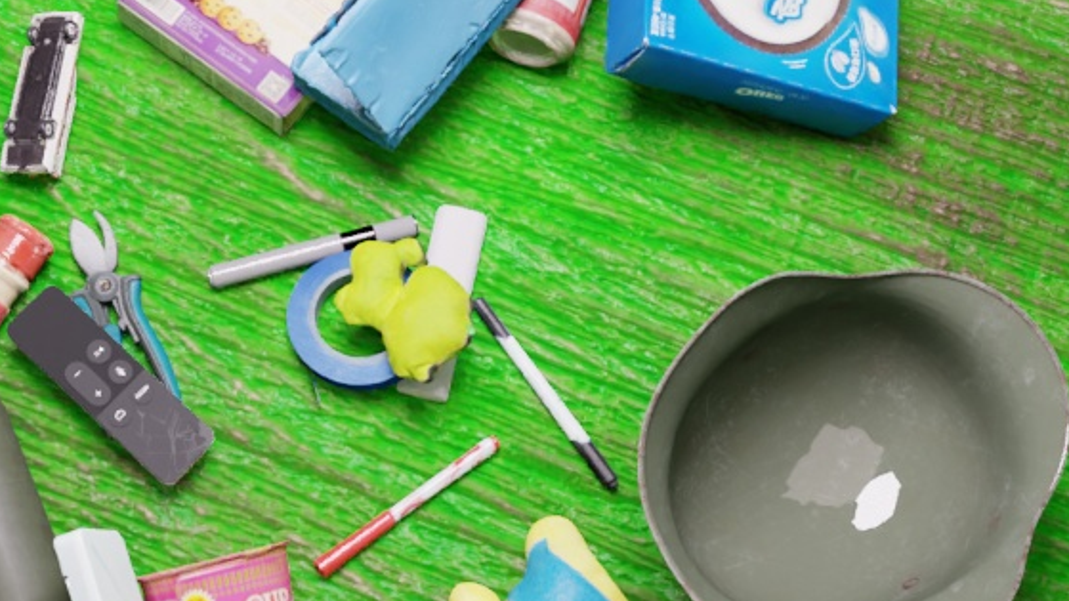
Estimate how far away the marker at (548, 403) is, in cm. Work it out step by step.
Edges: (474, 298), (617, 489)
Physical span across the line of sight ≈ 15.5 cm
Span in pixels = √((617 − 474)² + (489 − 298)²) = 239 px
Focal length ≈ 1750 px
Distance from the camera = focal length × physical span / span in pixels = 1750 × 15.5 / 239 = 113.5 cm
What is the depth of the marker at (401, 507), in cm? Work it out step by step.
Edges: (316, 573), (498, 440)
Physical span across the line of sight ≈ 14.3 cm
Span in pixels = √((498 − 316)² + (573 − 440)²) = 225 px
Distance from the camera = focal length × physical span / span in pixels = 1750 × 14.3 / 225 = 111.2 cm
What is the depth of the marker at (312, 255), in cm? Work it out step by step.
Edges: (207, 279), (417, 224)
Physical span across the line of sight ≈ 14.3 cm
Span in pixels = √((417 − 207)² + (279 − 224)²) = 217 px
Distance from the camera = focal length × physical span / span in pixels = 1750 × 14.3 / 217 = 115.3 cm
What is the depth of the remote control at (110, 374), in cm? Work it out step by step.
Edges: (27, 305), (193, 467)
Physical span across the line of sight ≈ 14.6 cm
Span in pixels = √((193 − 27)² + (467 − 305)²) = 232 px
Distance from the camera = focal length × physical span / span in pixels = 1750 × 14.6 / 232 = 110.1 cm
